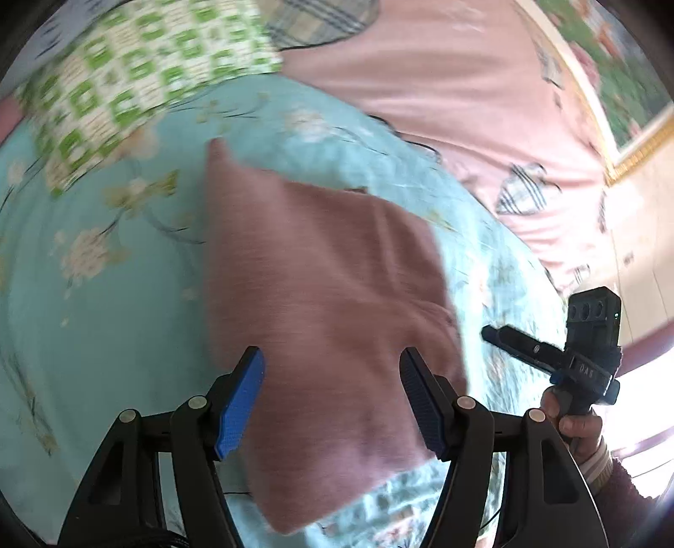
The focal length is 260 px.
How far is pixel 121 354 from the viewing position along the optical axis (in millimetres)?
148

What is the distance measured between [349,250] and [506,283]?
456mm

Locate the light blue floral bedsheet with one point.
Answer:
[105, 295]

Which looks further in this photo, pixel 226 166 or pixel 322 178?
pixel 322 178

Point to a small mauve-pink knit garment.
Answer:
[329, 295]

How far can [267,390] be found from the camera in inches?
5.83

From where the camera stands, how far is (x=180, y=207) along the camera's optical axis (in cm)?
21.3

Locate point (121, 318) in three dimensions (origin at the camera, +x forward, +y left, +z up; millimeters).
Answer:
(157, 170, -28)

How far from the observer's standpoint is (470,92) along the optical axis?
0.318 m

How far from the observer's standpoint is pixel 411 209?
373mm

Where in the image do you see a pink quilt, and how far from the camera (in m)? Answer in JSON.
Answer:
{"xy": [442, 84], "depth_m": 0.313}

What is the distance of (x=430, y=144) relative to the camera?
1.405 ft

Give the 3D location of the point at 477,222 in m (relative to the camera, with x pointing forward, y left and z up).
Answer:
(0.484, -0.309, 0.130)

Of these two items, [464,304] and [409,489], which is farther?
[464,304]

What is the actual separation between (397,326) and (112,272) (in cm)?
25.2

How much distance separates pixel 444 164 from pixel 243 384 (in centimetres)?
54.1

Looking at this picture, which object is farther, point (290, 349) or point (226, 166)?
point (226, 166)

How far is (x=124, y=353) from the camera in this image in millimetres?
149

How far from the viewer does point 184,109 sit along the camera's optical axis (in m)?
0.231

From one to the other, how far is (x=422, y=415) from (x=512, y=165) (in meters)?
0.578
